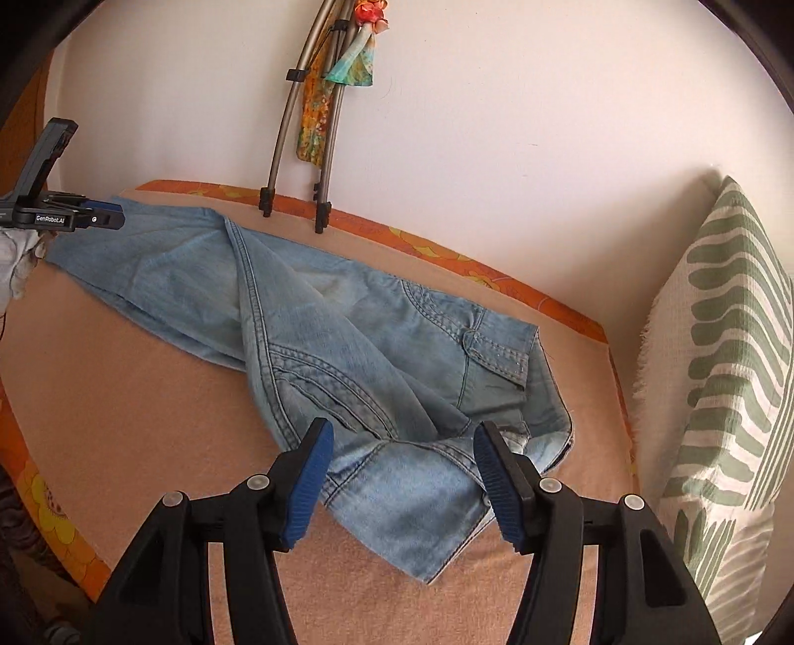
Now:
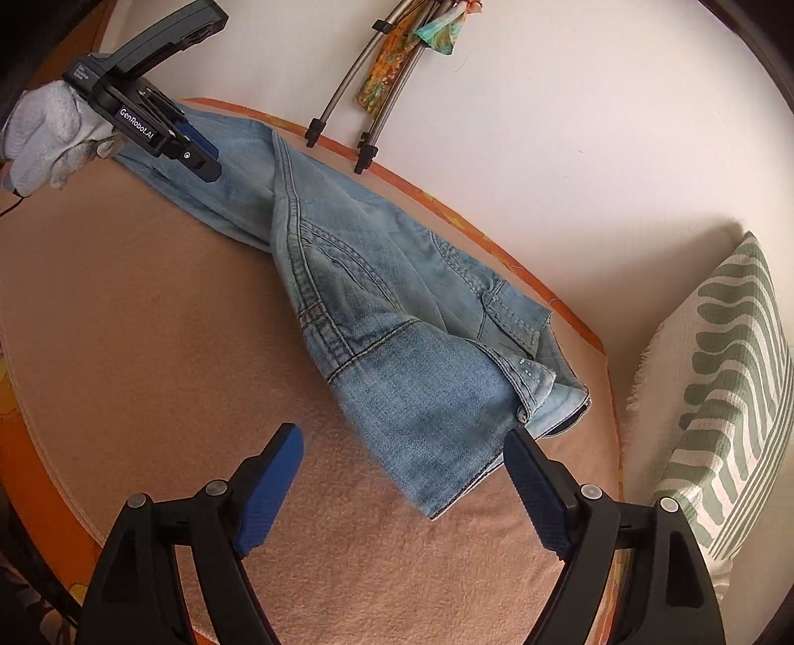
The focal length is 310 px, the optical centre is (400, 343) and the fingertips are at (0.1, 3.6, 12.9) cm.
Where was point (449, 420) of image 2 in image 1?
[425, 516]
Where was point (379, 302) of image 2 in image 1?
[348, 437]
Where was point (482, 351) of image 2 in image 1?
[444, 456]
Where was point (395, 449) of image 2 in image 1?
[386, 545]
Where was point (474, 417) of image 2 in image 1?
[445, 509]
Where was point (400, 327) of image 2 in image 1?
[367, 458]
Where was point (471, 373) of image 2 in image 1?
[435, 478]
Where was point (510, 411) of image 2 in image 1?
[476, 497]
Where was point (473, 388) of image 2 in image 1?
[440, 488]
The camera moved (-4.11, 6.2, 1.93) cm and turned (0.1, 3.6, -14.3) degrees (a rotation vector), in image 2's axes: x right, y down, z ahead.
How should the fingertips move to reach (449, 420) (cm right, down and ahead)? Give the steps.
Same point in image 1: (425, 516)
Lens distortion: too large to triangulate
Depth ~ 13.4 cm
Right of the camera = (x - centre x) * depth / focal length = (449 - 400) * 13.4 / 310 = 2.1 cm
Down from the camera = (y - centre y) * depth / focal length = (420 - 343) * 13.4 / 310 = 3.3 cm
From the fingertips = (right, down, depth) - fingertips = (2.1, 3.3, 13.4) - (0.1, 3.6, 12.9) = (2.0, -0.3, 0.5) cm
Between the fingers? maybe
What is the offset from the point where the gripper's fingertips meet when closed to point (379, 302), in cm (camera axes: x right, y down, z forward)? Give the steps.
Same point in image 1: (348, 437)
Lens distortion: small
With the camera's turn undone = (348, 437) rotated by (-0.1, -3.6, 14.3) degrees = (306, 421)
Shift in y = 421 - 302 = 119 px
Pixels from centre = 421 - 343 = 78 px
Depth = (focal length * move down - pixels from centre * move ahead) / shift = (310 * 6.2 - 78 * 1.93) / 119 = (1922 - 150.54) / 119 = 1771.46 / 119 = 14.9 cm
Right of the camera = (x - centre x) * depth / focal length = (379 - 400) * 14.9 / 310 = -1.0 cm
Down from the camera = (y - centre y) * depth / focal length = (302 - 343) * 14.9 / 310 = -2.0 cm
From the fingertips = (right, down, depth) - fingertips = (-1.0, -2.0, 14.9) - (0.1, 3.6, 12.9) = (-1.1, -5.6, 2.0) cm
Between the fingers? no
